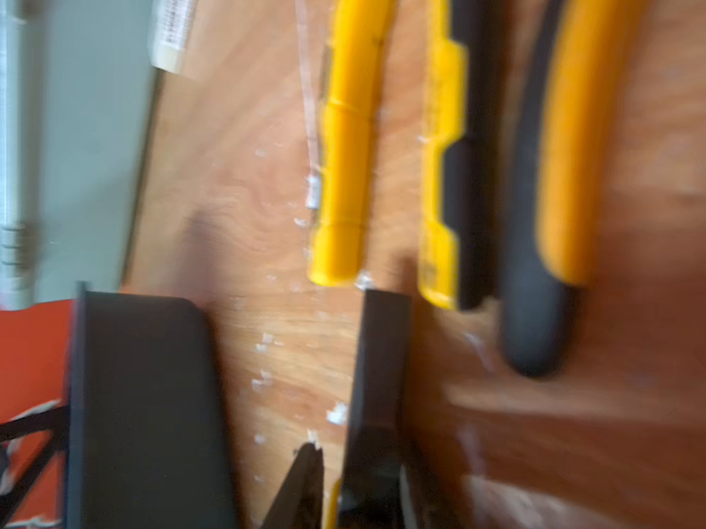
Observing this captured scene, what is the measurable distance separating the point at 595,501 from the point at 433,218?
57mm

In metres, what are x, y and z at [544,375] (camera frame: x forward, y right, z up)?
(0.063, 0.034, -0.018)

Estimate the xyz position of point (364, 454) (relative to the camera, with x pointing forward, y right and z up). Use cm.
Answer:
(7.8, 0.3, -3.8)

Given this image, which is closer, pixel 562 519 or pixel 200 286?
pixel 562 519

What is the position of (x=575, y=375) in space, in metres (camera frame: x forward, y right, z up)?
(0.068, 0.042, -0.020)

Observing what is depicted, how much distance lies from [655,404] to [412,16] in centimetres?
10.5

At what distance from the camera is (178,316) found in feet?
0.684

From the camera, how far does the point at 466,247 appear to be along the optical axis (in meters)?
0.071

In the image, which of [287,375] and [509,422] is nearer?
[509,422]

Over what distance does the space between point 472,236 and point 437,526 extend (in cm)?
5.1

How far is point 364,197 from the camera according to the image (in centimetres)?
11.2

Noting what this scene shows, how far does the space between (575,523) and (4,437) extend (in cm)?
27.5

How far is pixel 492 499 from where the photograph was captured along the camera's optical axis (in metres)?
0.080

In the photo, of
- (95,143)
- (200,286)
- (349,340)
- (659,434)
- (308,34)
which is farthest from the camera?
(95,143)

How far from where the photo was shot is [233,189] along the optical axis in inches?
8.11

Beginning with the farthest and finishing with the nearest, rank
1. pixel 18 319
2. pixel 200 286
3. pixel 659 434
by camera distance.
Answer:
pixel 18 319
pixel 200 286
pixel 659 434

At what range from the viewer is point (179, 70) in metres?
0.313

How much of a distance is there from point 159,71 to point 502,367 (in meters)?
0.423

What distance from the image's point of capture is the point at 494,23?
0.236 ft

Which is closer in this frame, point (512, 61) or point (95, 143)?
point (512, 61)

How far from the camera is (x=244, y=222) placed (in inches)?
7.57

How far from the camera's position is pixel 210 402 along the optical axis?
192 millimetres

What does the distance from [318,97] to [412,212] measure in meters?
0.069
